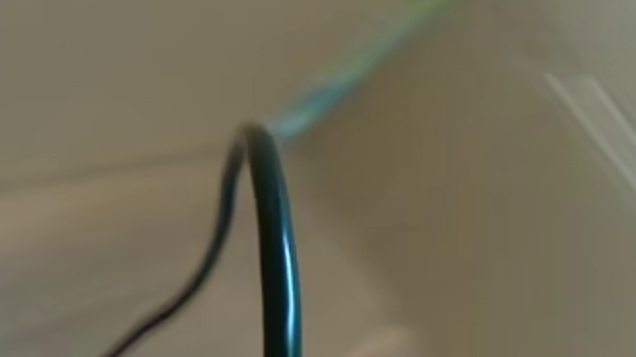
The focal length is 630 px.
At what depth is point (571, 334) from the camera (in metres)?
0.99

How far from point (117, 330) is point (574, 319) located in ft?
2.29

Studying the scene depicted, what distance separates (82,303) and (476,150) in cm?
64.6

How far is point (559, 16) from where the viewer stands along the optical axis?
0.94 meters

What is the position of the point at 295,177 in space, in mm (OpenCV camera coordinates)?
(-41, 0, 1132)

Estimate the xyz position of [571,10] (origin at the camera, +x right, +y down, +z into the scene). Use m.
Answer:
(0.356, -0.234, 0.932)

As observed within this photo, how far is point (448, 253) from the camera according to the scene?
1.06 metres

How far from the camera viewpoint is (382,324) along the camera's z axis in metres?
1.04

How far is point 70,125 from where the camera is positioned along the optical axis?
66.0 cm

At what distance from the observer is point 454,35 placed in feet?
3.32

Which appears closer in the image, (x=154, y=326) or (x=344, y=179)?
(x=154, y=326)

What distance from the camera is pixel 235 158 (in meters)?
1.04

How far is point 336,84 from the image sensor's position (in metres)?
1.11

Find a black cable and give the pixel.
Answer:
[280,295]

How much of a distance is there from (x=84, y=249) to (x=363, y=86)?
1.879 feet

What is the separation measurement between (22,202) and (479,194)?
681 millimetres

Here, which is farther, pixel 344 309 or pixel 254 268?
pixel 344 309
